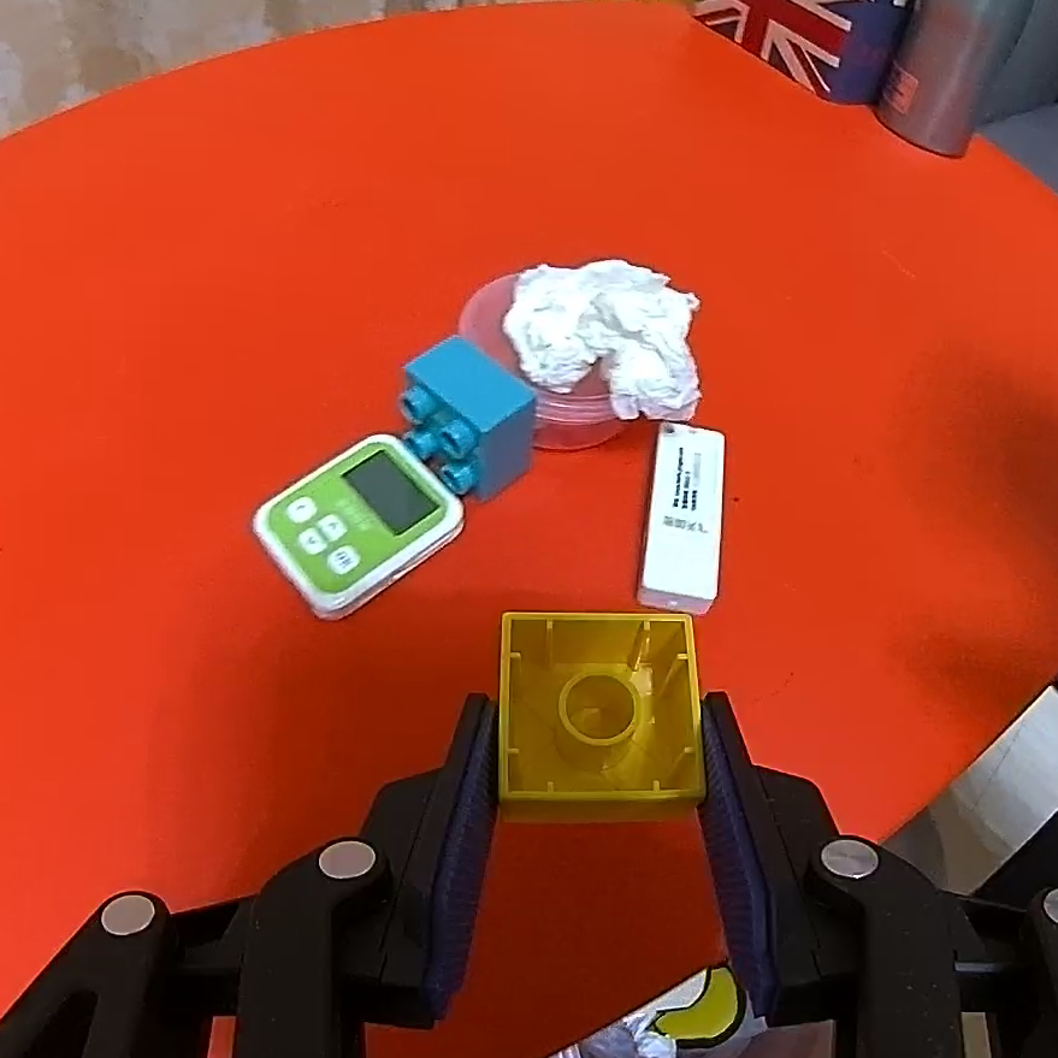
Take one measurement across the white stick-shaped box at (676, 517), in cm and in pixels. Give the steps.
Physical size: about 2.1 cm
Endpoints: (646, 514), (723, 523)
Size in pixels = sqrt((723 - 646)^2 + (523 - 514)^2) = 78 px
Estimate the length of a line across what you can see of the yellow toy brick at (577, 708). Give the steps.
Physical size: about 3.2 cm
Endpoints: (498, 708), (699, 710)
Size in pixels = sqrt((699 - 498)^2 + (710 - 708)^2) = 201 px
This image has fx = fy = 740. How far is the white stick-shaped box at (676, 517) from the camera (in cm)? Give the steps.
Depth = focal length * physical size / size in pixels = 740 * 2.1 / 78 = 19.9 cm
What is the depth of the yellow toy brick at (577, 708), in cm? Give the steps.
Depth = focal length * physical size / size in pixels = 740 * 3.2 / 201 = 11.8 cm
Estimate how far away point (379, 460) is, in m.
0.196
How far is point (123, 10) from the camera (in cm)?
68.6
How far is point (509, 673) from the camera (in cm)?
11.6
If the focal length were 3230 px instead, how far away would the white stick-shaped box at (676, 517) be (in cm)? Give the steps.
Depth = focal length * physical size / size in pixels = 3230 * 2.1 / 78 = 87.0 cm
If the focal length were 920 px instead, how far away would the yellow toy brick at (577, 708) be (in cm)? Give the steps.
Depth = focal length * physical size / size in pixels = 920 * 3.2 / 201 = 14.6 cm
